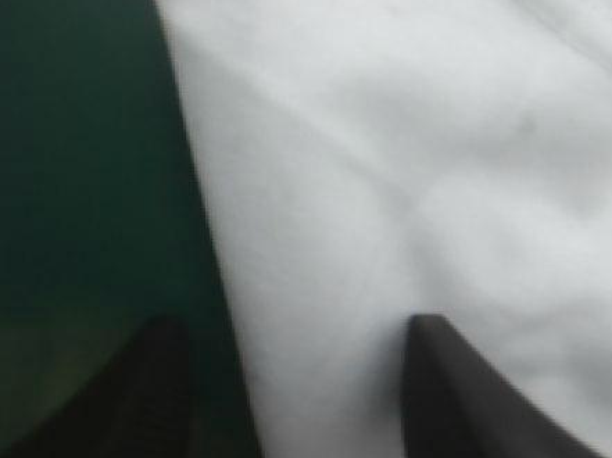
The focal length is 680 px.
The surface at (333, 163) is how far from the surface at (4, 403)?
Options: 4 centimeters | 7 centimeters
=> 7 centimeters
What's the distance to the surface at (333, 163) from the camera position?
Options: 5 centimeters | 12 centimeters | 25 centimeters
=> 12 centimeters
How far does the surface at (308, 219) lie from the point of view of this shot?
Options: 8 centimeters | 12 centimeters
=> 12 centimeters
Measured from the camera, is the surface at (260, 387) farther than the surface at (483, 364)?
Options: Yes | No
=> Yes
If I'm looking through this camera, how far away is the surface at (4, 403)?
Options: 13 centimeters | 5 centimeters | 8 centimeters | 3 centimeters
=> 13 centimeters
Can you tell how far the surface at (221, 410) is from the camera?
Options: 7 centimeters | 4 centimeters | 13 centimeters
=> 13 centimeters
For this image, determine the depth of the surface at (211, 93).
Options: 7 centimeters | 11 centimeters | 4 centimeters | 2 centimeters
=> 11 centimeters
